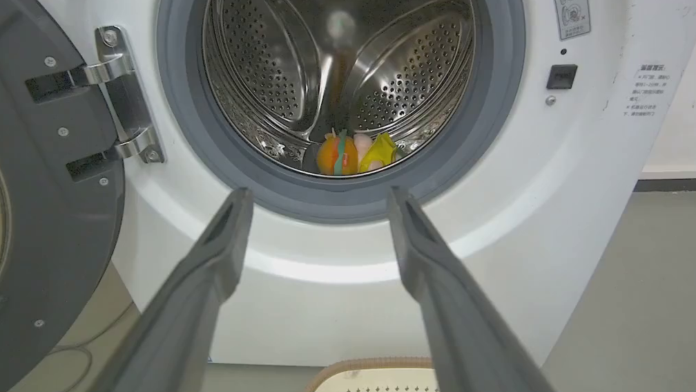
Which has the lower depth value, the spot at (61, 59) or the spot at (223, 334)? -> It's the spot at (61, 59).
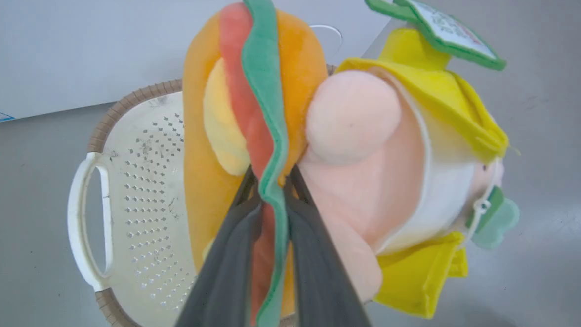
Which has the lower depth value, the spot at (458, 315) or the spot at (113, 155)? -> It's the spot at (113, 155).
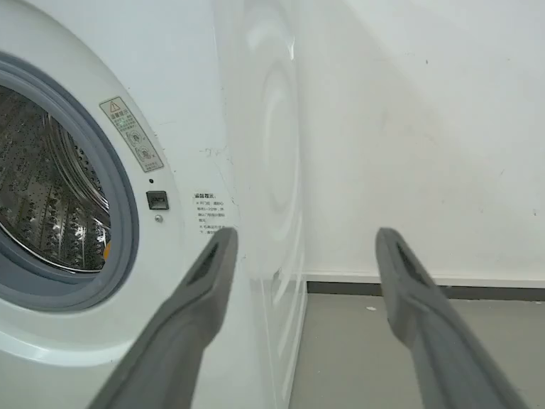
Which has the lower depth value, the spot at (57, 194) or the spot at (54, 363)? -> It's the spot at (54, 363).
